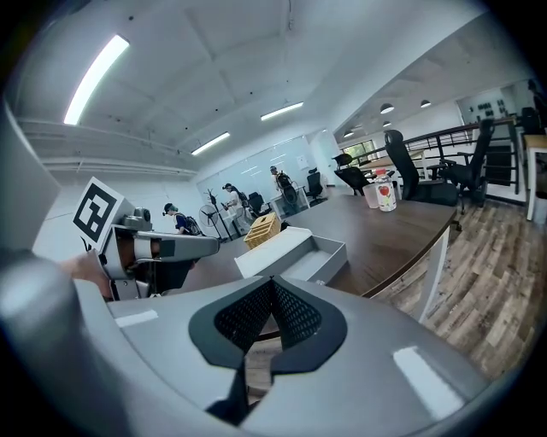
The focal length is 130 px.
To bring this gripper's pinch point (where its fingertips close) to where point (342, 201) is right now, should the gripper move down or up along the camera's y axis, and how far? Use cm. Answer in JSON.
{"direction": "up", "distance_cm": 14.4}

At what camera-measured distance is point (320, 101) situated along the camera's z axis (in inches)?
127.60

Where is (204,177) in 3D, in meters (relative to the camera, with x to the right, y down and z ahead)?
(-2.536, -1.394, 4.296)

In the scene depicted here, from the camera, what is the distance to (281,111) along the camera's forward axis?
9.036 feet

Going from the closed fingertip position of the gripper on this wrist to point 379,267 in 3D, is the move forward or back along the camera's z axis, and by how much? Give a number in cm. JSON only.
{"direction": "forward", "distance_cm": 12.2}

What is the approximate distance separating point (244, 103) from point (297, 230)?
4.036 meters

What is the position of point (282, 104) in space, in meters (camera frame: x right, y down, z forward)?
(0.256, -3.377, 3.223)

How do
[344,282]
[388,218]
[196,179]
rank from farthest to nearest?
[196,179] → [388,218] → [344,282]

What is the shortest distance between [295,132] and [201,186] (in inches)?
149.78

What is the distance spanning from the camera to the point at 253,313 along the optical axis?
3.12 inches

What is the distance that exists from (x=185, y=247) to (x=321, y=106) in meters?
5.123

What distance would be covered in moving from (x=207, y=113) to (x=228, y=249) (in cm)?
382.3

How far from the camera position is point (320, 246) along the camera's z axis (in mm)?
375

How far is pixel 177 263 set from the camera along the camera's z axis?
0.131m

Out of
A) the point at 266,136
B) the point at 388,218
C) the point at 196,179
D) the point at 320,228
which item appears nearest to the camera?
the point at 388,218

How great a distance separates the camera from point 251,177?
414.4cm

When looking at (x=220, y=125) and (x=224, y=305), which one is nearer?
(x=224, y=305)

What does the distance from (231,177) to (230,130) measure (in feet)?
5.232

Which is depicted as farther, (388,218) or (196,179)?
(196,179)

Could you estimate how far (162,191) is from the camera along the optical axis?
117.48 inches

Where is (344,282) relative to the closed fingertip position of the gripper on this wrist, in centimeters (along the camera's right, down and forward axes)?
(16.3, 9.5, 13.9)

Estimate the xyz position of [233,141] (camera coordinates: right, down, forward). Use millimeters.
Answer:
(-1382, -2539, 3975)

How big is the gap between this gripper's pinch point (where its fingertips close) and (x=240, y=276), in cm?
40.0

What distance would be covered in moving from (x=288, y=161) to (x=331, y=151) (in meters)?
1.518

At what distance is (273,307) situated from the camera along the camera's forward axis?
96 mm

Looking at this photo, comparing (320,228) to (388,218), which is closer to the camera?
(388,218)

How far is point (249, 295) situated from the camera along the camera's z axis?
77mm
